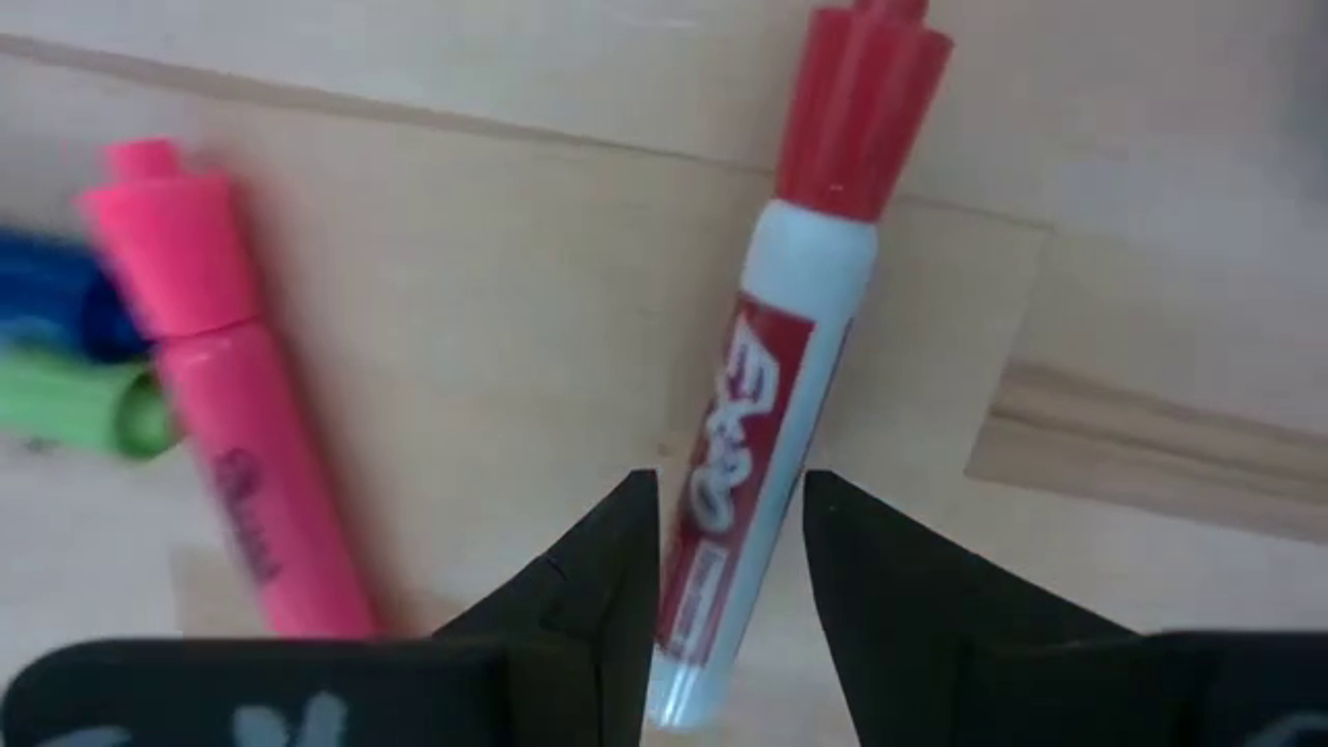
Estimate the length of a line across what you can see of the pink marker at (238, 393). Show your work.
Actual size ≈ 1.9 cm
Endpoints: (183, 418), (285, 372)
Apparent size = √((285 - 183)² + (418 - 372)²) = 112 px
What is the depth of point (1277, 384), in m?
0.103
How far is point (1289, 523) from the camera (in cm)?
11.1
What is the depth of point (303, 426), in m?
0.120
